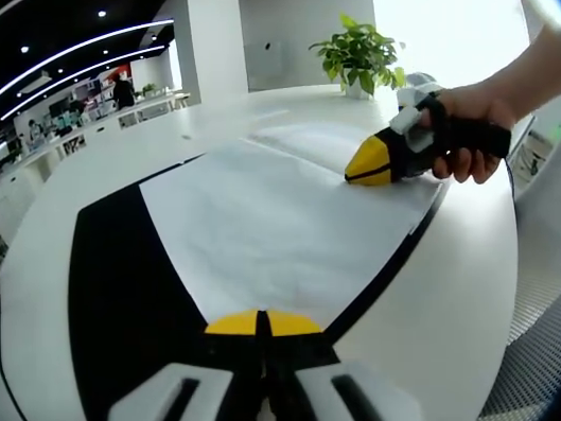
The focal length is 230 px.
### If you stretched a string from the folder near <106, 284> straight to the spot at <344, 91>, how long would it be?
113.4cm

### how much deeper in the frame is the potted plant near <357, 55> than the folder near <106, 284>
52.3cm

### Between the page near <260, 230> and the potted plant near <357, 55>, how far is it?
82.8cm

